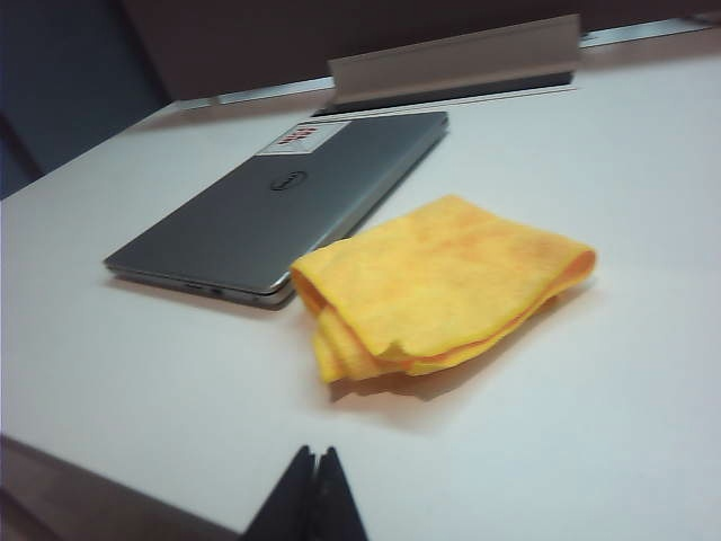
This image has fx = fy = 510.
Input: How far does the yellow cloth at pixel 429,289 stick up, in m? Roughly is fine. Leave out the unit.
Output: 0.04
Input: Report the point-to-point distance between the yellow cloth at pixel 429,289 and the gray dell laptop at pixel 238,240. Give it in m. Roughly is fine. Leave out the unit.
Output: 0.20
